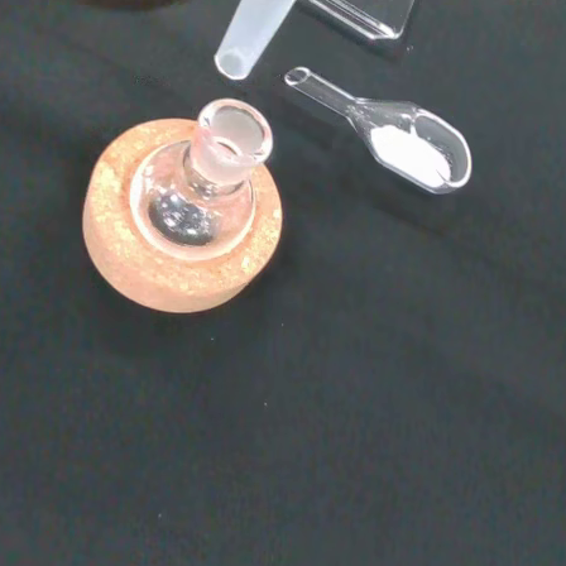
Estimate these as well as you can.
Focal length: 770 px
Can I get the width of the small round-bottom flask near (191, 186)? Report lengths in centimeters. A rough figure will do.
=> 4
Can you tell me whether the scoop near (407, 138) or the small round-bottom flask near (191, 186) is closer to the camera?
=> small round-bottom flask
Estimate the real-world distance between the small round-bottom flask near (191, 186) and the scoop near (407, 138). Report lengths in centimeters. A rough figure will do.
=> 15
